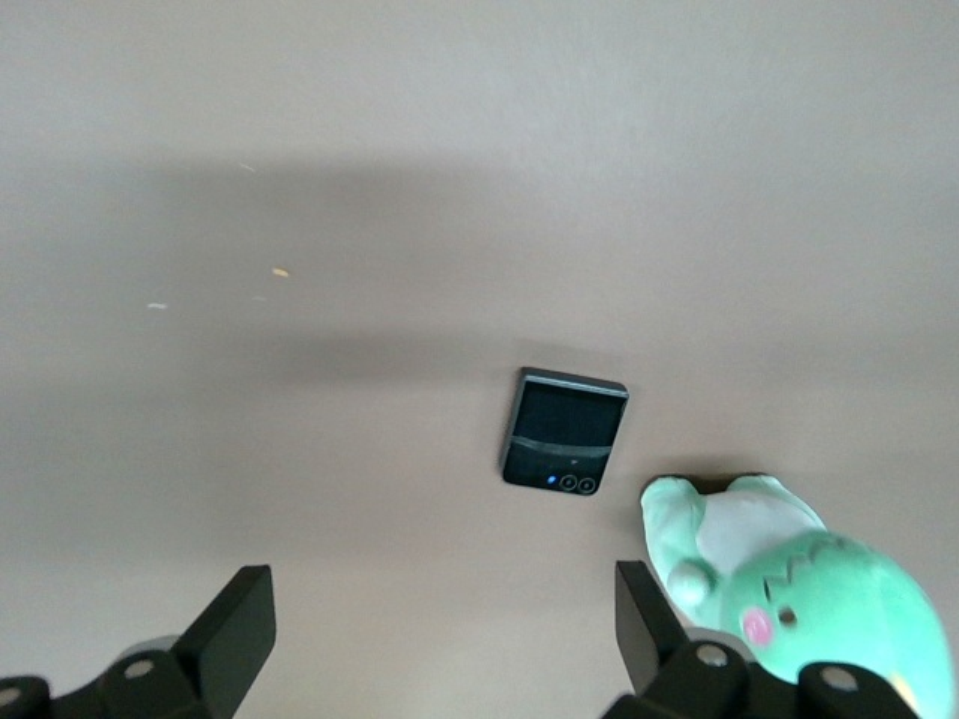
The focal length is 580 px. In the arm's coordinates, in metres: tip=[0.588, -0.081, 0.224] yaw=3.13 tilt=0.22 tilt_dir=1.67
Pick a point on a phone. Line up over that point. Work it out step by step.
Phone: at (565, 432)
Going straight down, the gripper lands at: (453, 338)
Gap right in the image ≈ 0.074 m
Gap up in the image ≈ -0.064 m
Image right, in the arm's axes = (cos(yaw), sin(yaw)) = (cos(3.13), sin(3.13)) = (-1.000, 0.012)
Image up, in the arm's axes = (-sin(yaw), cos(yaw)) = (-0.012, -1.000)
Move = gap right × image right + gap up × image up = 0.074 × (-1.000, 0.012) + (-0.064) × (-0.012, -1.000) = (-0.073, 0.065) m
Target = tip + move = (0.588, -0.081) + (-0.073, 0.065) = (0.515, -0.016) m
Distance to move = √((-0.073)² + 0.065²) = 0.098 m
Lined up to begin with (within 0.02 m)? 0.098 ≥ 0.02, so no
